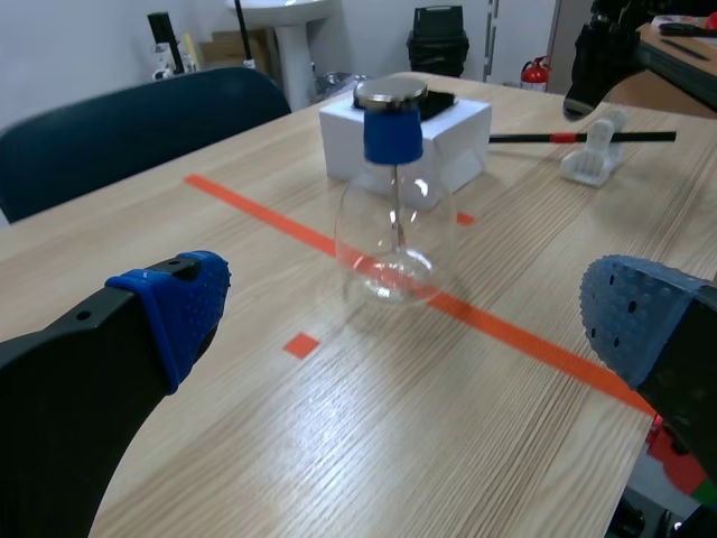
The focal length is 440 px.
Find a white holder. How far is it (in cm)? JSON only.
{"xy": [588, 165], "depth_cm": 48.5}
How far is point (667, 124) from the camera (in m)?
0.604
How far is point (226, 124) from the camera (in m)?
0.702
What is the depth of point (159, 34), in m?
1.635
